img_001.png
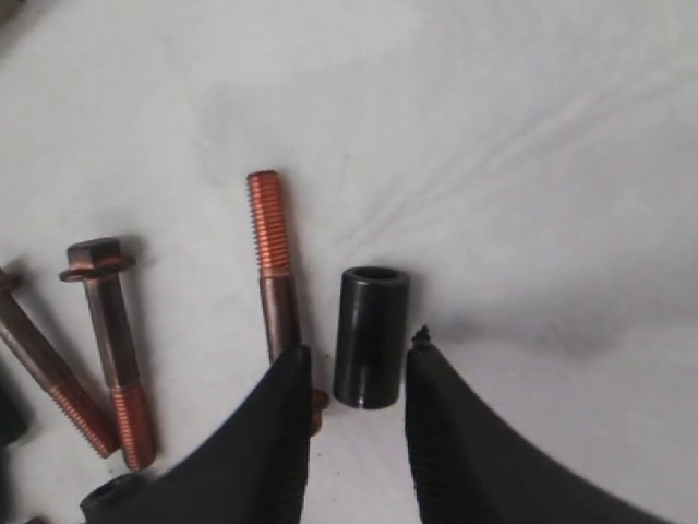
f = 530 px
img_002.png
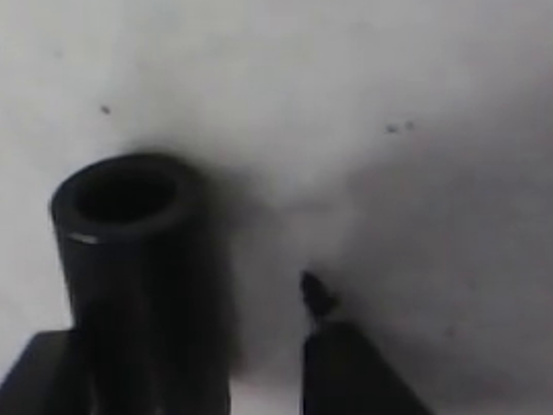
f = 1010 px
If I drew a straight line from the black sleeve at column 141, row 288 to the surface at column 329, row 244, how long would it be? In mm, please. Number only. 22
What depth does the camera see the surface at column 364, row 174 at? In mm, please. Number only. 112
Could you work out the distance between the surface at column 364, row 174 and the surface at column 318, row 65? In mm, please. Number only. 13
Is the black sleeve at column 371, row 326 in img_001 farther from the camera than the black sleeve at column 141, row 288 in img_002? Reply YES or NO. YES
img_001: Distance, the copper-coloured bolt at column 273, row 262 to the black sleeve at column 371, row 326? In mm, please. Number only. 34
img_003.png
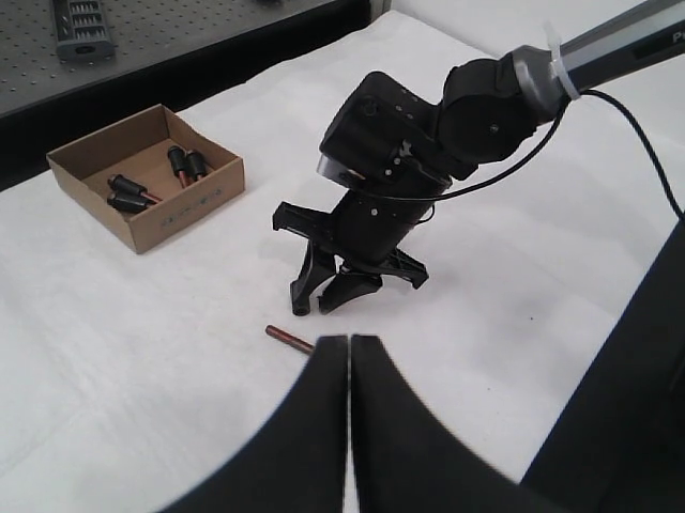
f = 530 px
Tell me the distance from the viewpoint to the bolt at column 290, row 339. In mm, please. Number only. 502
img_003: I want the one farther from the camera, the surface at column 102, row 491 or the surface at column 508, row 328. surface at column 508, row 328
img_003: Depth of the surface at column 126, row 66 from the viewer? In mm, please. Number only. 704
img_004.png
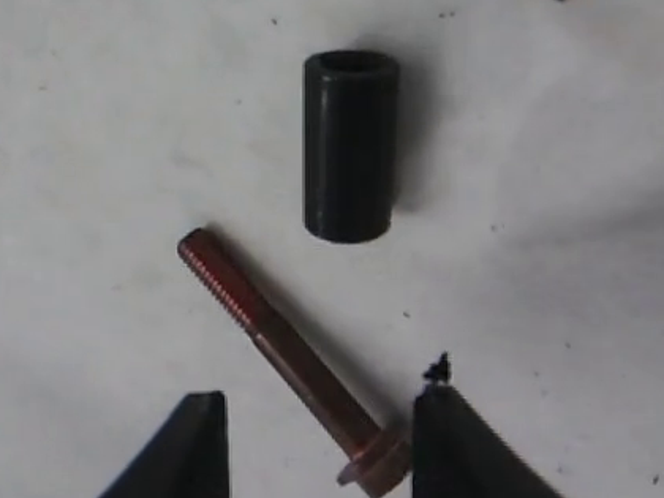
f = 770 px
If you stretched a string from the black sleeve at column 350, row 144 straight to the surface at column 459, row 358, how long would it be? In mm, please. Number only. 55
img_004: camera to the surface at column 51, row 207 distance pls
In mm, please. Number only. 223
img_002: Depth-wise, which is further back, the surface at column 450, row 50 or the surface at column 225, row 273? surface at column 225, row 273
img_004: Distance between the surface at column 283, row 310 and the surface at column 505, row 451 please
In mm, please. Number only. 99
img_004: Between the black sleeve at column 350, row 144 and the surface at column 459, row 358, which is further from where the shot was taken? surface at column 459, row 358
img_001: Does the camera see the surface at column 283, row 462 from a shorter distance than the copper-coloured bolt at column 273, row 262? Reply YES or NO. YES
